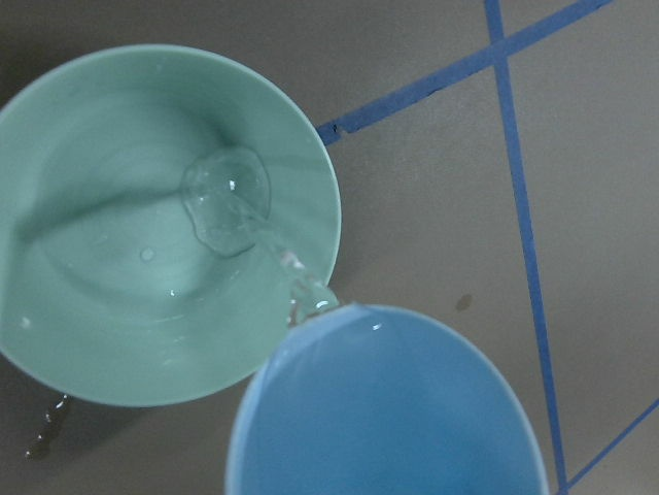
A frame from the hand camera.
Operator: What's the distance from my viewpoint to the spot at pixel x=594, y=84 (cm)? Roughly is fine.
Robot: About 30 centimetres.
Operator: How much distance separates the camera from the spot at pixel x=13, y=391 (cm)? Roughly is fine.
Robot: It's about 19 centimetres away.
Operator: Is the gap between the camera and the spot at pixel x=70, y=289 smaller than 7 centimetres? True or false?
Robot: False.
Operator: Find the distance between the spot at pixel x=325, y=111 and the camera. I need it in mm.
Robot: The depth is 216 millimetres.
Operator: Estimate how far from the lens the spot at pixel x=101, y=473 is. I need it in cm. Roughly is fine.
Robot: It's 21 centimetres away.
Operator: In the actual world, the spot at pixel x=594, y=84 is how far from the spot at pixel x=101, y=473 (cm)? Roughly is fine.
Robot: Straight line: 35 centimetres.
